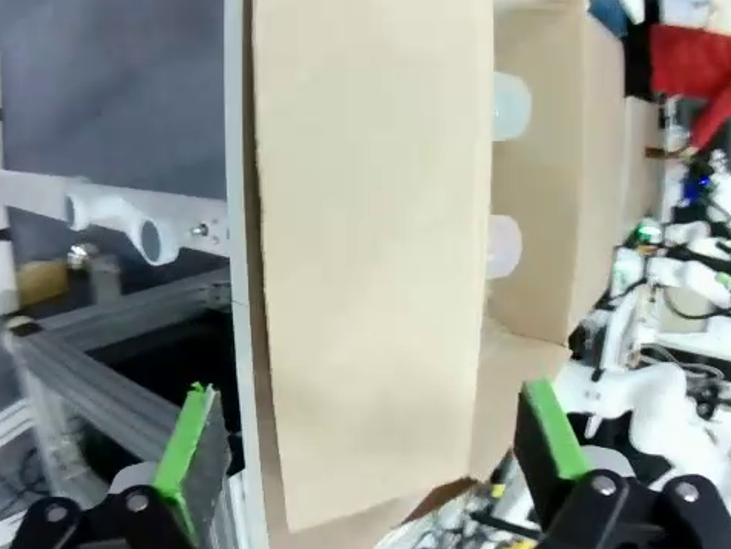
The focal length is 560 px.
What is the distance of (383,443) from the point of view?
0.321m

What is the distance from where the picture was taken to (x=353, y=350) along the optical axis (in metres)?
0.294

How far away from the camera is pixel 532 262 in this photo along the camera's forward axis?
563mm

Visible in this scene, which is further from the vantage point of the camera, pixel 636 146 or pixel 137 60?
pixel 636 146

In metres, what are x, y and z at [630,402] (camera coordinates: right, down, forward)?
(0.621, 0.304, 1.183)

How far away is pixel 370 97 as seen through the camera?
10.26 inches

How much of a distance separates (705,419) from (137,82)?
233.3 centimetres

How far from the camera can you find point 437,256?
11.96 inches

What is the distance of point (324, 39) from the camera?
0.796ft

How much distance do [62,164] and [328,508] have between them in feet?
2.389

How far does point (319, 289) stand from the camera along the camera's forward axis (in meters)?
0.276

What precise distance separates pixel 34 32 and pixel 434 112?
733 mm

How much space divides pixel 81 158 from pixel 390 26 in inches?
28.87

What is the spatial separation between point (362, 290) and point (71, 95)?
0.730 m

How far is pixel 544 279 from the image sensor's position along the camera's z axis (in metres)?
0.561

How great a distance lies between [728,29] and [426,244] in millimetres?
3258

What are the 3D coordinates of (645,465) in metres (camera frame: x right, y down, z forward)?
(0.666, 0.457, 1.155)

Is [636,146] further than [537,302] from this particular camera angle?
Yes

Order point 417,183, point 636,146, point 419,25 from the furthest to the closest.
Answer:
point 636,146, point 417,183, point 419,25

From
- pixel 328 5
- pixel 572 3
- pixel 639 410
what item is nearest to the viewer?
pixel 328 5

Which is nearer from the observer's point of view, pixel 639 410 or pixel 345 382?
pixel 345 382

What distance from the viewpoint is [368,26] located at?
25.0 centimetres

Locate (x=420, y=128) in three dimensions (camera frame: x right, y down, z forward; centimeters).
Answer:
(2.8, -7.4, 27.5)
